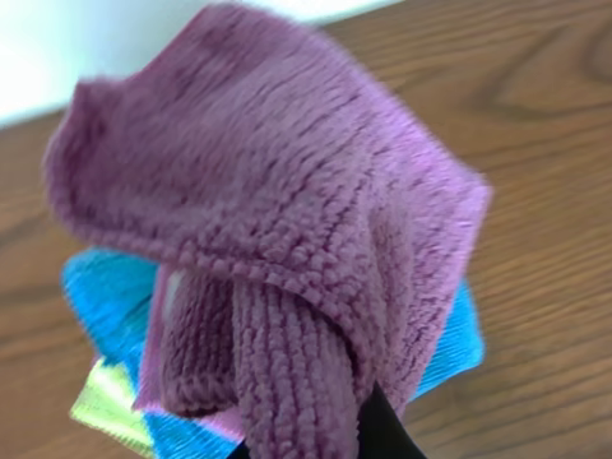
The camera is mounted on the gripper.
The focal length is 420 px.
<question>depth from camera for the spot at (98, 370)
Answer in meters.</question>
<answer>The spot at (98, 370) sits about 0.192 meters away.</answer>
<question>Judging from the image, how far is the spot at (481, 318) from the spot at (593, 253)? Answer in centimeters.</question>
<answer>About 9.5 centimeters.</answer>
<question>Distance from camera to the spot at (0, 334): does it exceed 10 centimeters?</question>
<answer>yep</answer>
